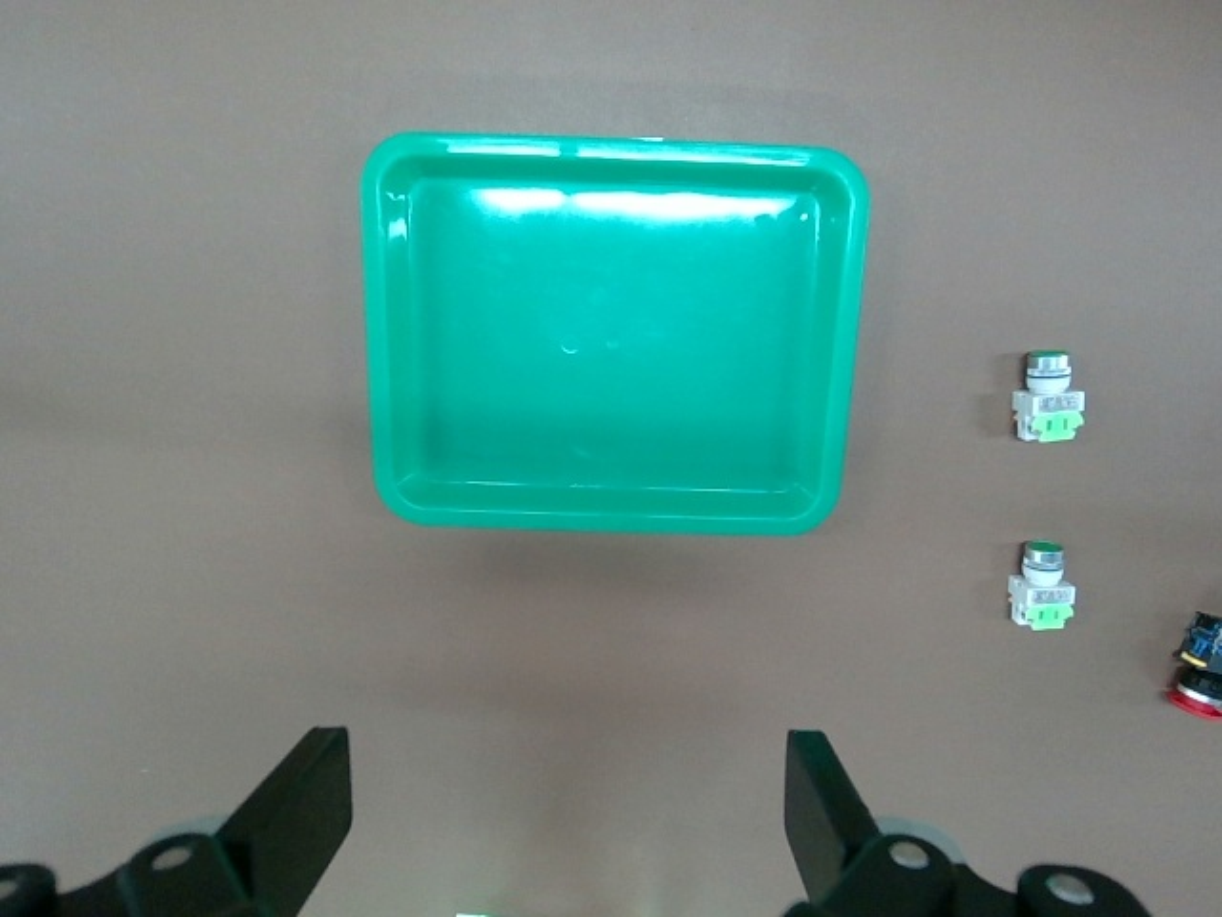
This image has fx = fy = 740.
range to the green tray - 525 mm
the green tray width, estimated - 329 mm
